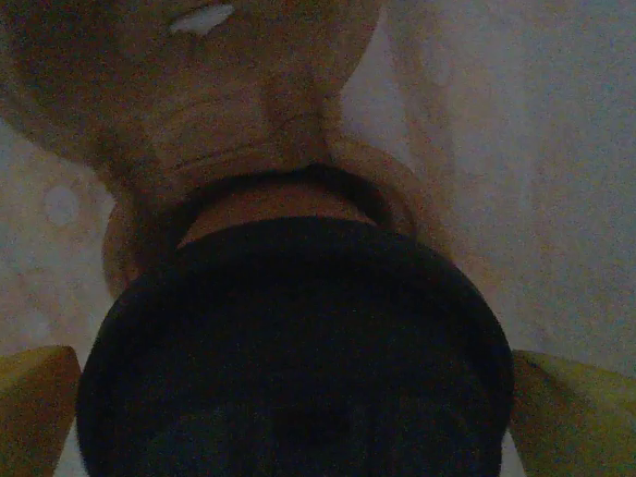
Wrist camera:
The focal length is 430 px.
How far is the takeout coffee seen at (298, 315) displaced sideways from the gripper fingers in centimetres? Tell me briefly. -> It comes to 0.1 cm to the right.
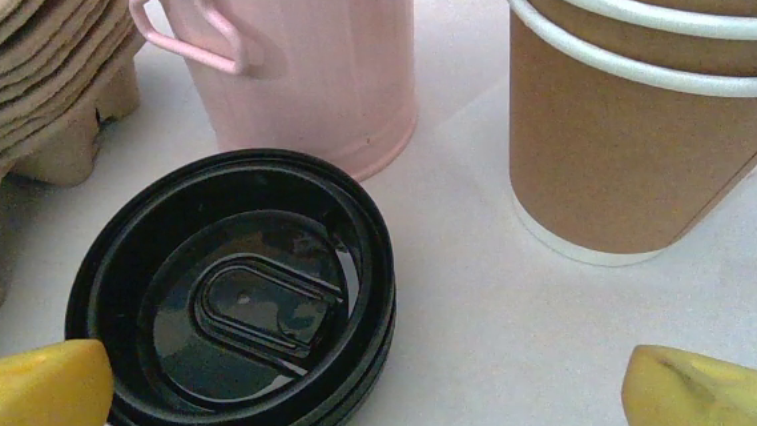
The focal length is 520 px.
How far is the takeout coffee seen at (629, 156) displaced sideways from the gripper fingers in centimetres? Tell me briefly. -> It comes to 6.6 cm to the right.
